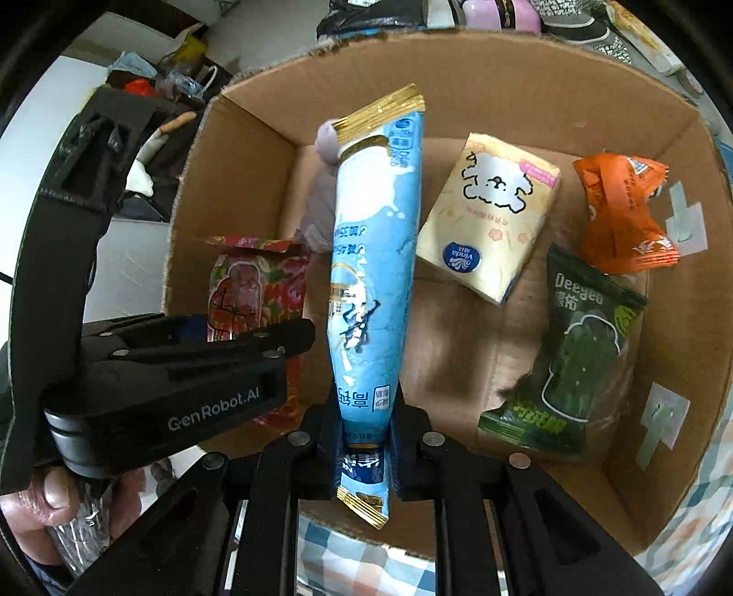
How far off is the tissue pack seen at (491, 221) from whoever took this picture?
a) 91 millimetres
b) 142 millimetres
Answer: b
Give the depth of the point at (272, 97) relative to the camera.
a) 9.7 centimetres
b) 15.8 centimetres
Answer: b
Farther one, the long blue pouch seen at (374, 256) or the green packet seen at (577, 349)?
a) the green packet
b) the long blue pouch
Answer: a
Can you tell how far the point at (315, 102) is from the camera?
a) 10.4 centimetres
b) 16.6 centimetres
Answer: b
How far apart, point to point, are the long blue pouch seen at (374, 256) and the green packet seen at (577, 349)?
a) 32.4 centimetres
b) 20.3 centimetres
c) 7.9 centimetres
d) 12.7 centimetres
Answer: d
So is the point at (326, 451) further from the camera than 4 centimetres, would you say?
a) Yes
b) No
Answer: a
